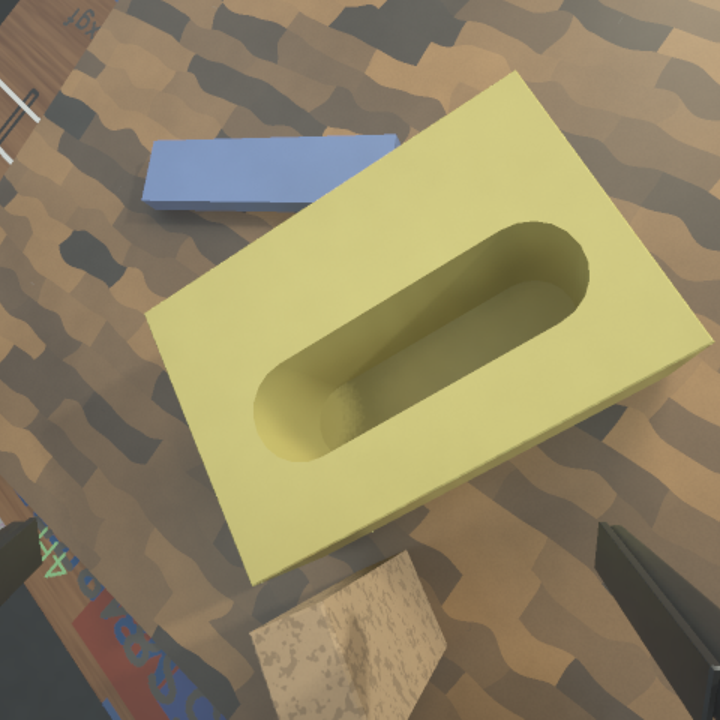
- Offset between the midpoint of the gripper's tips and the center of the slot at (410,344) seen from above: 4.8 cm
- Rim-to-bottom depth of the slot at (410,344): 5.6 cm
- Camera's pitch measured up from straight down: 20 deg
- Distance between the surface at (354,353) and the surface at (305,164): 9.3 cm
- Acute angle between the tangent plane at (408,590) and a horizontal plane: 90 deg
